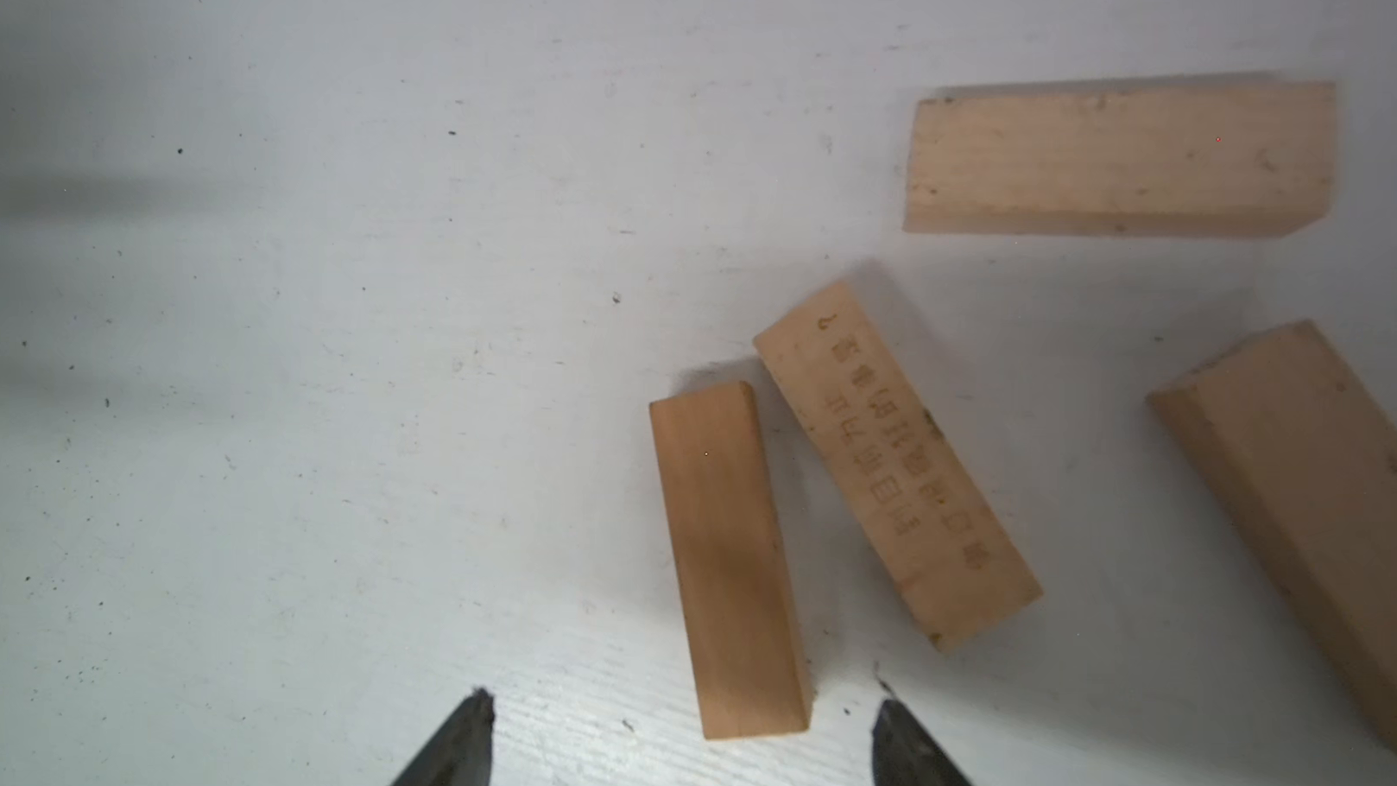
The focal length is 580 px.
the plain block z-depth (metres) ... 0.13
